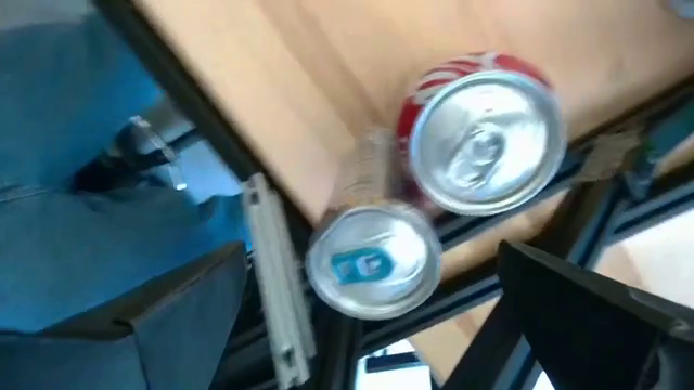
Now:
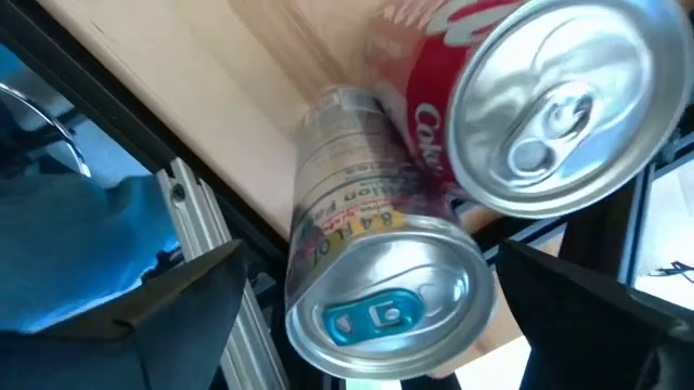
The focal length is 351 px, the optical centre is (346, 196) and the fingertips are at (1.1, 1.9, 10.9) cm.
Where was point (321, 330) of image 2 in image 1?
[330, 270]
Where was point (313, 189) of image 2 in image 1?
[339, 190]
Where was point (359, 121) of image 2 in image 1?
[381, 151]
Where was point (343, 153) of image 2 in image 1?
[362, 167]
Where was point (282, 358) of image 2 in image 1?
[312, 317]
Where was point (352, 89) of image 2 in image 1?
[386, 130]
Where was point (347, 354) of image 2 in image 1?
[345, 294]
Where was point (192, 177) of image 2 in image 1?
[266, 187]
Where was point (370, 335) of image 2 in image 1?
[360, 278]
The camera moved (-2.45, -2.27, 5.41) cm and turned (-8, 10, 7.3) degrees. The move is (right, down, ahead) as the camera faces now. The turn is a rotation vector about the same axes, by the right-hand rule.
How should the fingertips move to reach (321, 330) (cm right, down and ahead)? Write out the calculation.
In image 1: (330, 270)
Lens distortion: small
Without the rotation = (330, 270) rotated by (8, -10, -7.3) degrees = (275, 226)
Shift in y = 226 − 330 = -104 px
Pixels from centre = 226 − 196 = 30 px
Depth = (focal length × move down − pixels from centre × move ahead) ÷ shift = (351 × (-2.27) − 30 × 5.41) ÷ (-104) = (-796.77 − 162.3) ÷ (-104) = -959.07 ÷ (-104) = 9.2 cm
Right of the camera = (x − centre x) × depth ÷ focal length = (321 − 346) × 9.2 ÷ 351 = -0.7 cm
Down from the camera = (y − centre y) × depth ÷ focal length = (330 − 196) × 9.2 ÷ 351 = 3.5 cm
Offset = (right, down, depth) − fingertips = (-0.7, 3.5, 9.2) − (1.1, 1.9, 10.9) = (-1.8, 1.6, -1.7) cm
If I closed now, would that point be between the fingertips? maybe
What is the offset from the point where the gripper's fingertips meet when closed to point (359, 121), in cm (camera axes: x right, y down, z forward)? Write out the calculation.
In image 1: (381, 151)
Lens distortion: small
Without the rotation = (381, 151) rotated by (8, -10, -7.3) degrees = (310, 100)
Shift in x = 310 − 359 = -49 px
Pixels from centre = 310 − 346 = -36 px
Depth = (focal length × move right − pixels from centre × move ahead) ÷ shift = (351 × (-2.45) − (-36) × 5.41) ÷ (-49) = (-859.95 − (-194.76)) ÷ (-49) = -665.19 ÷ (-49) = 13.6 cm
Right of the camera = (x − centre x) × depth ÷ focal length = (359 − 346) × 13.6 ÷ 351 = 0.5 cm
Down from the camera = (y − centre y) × depth ÷ focal length = (121 − 196) × 13.6 ÷ 351 = -2.9 cm
Offset = (right, down, depth) − fingertips = (0.5, -2.9, 13.6) − (1.1, 1.9, 10.9) = (-0.6, -4.8, 2.7) cm
If I closed now, would that point be between the fingertips? no
